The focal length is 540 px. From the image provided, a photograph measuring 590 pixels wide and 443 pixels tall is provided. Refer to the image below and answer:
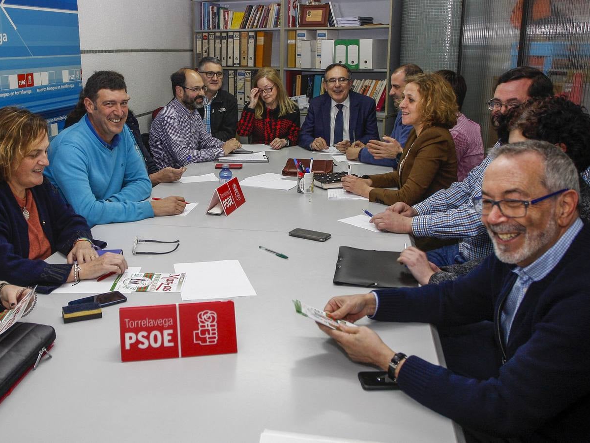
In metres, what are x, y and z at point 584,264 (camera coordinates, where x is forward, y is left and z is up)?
(1.13, -0.60, -0.09)

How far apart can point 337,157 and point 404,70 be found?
2.80 feet

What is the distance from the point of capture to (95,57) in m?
4.28

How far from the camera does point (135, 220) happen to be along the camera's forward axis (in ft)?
8.04

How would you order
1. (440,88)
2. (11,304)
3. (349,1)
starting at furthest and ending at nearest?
(349,1)
(440,88)
(11,304)

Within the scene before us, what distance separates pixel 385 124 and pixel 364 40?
85 cm

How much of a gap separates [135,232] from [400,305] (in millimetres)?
1259

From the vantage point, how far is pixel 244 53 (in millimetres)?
5911

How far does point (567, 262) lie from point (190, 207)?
1882 mm

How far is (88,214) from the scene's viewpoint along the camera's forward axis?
93.9 inches

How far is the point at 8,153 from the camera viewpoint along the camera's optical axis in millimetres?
1839

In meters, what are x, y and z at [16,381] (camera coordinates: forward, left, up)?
(1.17, 0.61, -0.35)

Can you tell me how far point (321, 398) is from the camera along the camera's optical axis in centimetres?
117

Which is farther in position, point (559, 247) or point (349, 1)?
point (349, 1)

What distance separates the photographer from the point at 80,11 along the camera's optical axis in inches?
159

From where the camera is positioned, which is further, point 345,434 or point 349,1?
point 349,1

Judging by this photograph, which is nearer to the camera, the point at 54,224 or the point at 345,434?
the point at 345,434

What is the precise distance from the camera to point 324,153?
4.34 metres

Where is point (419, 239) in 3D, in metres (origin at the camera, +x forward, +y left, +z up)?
(2.90, -0.66, -0.10)

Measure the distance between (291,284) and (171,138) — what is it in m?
2.40

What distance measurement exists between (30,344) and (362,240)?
135cm

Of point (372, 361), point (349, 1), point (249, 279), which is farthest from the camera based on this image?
point (349, 1)

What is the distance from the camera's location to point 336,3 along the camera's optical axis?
567 centimetres
